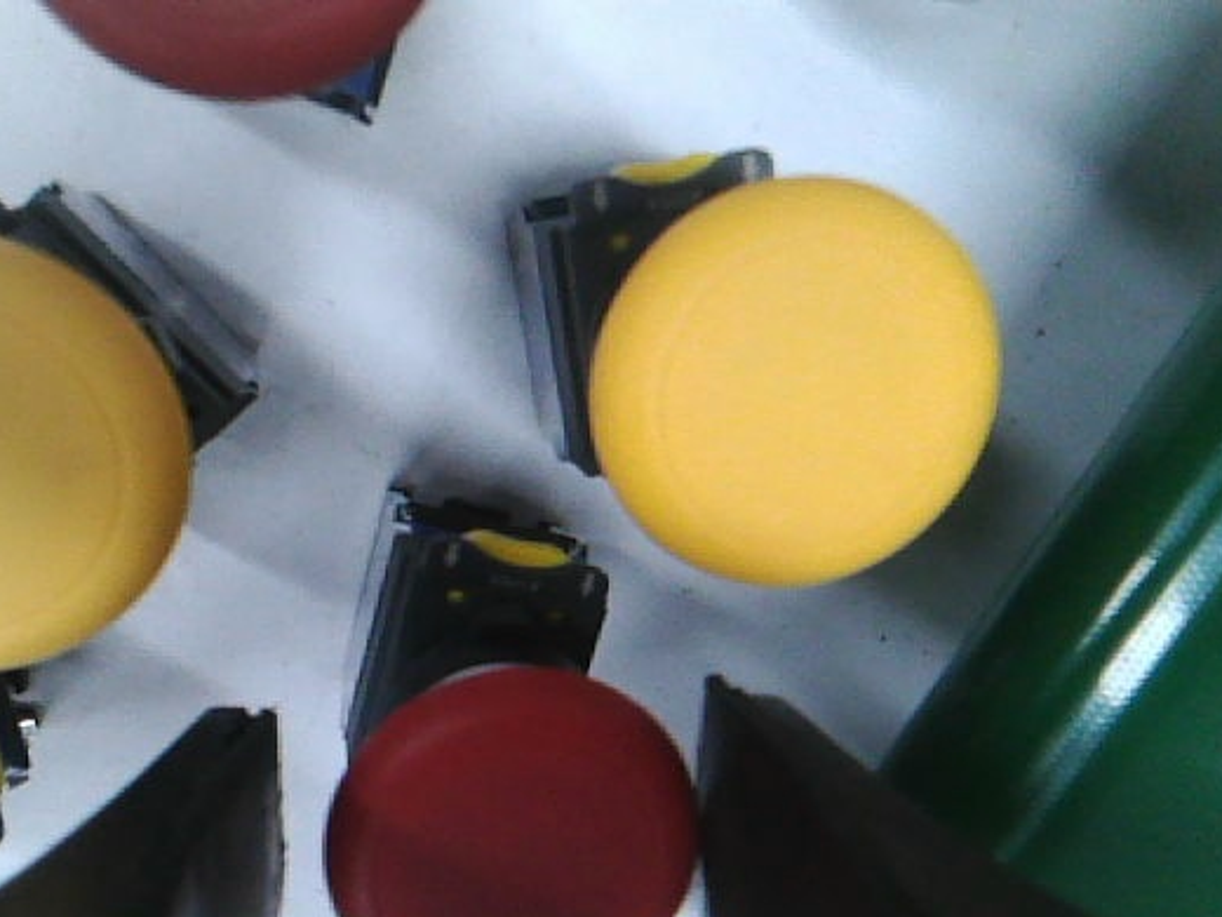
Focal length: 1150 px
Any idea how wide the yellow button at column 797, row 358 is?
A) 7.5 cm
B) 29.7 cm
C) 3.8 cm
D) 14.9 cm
C
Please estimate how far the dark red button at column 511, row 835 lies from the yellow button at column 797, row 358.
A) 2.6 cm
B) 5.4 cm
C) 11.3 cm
B
